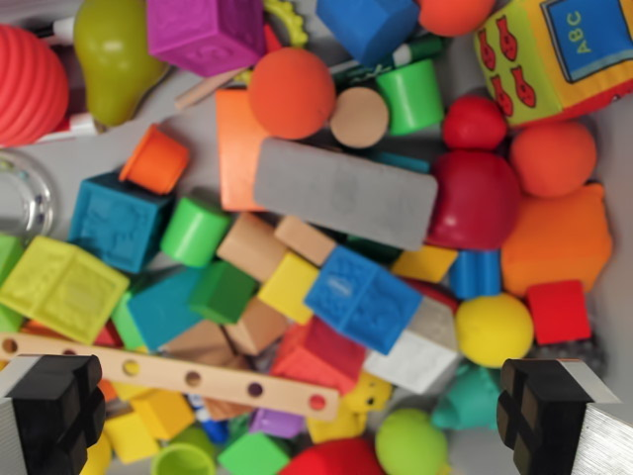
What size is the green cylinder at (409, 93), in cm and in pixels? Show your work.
Actual span ≈ 4.4 cm
Opposite edges: (403, 67), (419, 129)
Span in pixels = sqrt((419 - 403)^2 + (129 - 67)^2) = 64 px
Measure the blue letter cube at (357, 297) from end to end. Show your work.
Actual span ≈ 7.5 cm
Opposite edges: (319, 275), (406, 327)
Span in pixels = sqrt((406 - 319)^2 + (327 - 275)^2) = 101 px
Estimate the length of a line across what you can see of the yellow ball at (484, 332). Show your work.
Actual span ≈ 5.9 cm
Opposite edges: (458, 338), (532, 324)
Span in pixels = sqrt((532 - 458)^2 + (338 - 324)^2) = 75 px
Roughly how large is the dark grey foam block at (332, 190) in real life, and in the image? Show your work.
Actual span ≈ 12.6 cm
Opposite edges: (257, 172), (431, 215)
Span in pixels = sqrt((431 - 257)^2 + (215 - 172)^2) = 179 px
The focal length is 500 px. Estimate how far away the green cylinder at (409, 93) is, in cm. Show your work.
Distance from the camera = focal length * actual span / span in pixels = 500 * 4.4 / 64 = 34.4 cm
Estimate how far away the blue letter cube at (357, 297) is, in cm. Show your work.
Distance from the camera = focal length * actual span / span in pixels = 500 * 7.5 / 101 = 37.1 cm
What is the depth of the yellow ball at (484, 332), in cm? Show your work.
Distance from the camera = focal length * actual span / span in pixels = 500 * 5.9 / 75 = 39.3 cm
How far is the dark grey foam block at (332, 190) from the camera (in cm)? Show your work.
Distance from the camera = focal length * actual span / span in pixels = 500 * 12.6 / 179 = 35.2 cm
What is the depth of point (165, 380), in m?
0.396
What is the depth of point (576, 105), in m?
0.317
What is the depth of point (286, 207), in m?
0.361
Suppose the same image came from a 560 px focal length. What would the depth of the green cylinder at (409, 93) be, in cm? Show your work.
Distance from the camera = focal length * actual span / span in pixels = 560 * 4.4 / 64 = 38.5 cm
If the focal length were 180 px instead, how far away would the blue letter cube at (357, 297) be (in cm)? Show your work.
Distance from the camera = focal length * actual span / span in pixels = 180 * 7.5 / 101 = 13.4 cm
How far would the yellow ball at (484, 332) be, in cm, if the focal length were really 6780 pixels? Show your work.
Distance from the camera = focal length * actual span / span in pixels = 6780 * 5.9 / 75 = 533.4 cm
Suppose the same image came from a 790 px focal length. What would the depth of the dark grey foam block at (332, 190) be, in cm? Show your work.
Distance from the camera = focal length * actual span / span in pixels = 790 * 12.6 / 179 = 55.6 cm
